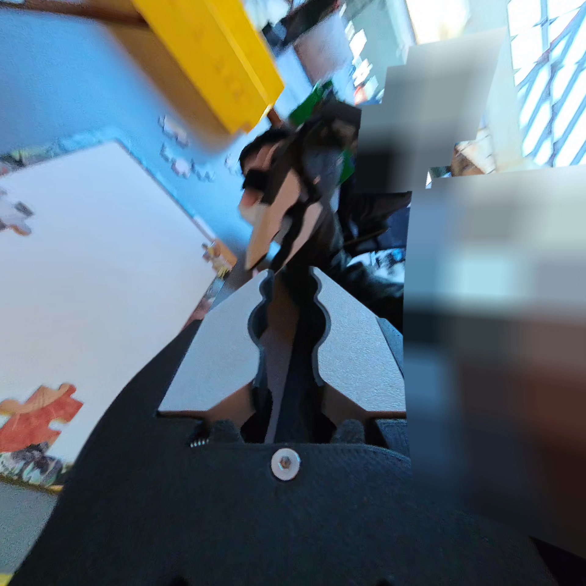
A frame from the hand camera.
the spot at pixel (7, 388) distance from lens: 16 cm.
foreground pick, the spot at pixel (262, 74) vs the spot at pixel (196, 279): The spot at pixel (196, 279).
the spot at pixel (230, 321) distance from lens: 9 cm.
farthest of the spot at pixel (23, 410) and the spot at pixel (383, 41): The spot at pixel (383, 41).
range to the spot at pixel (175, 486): 5 cm.
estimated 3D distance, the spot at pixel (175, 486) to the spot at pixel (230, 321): 5 cm.
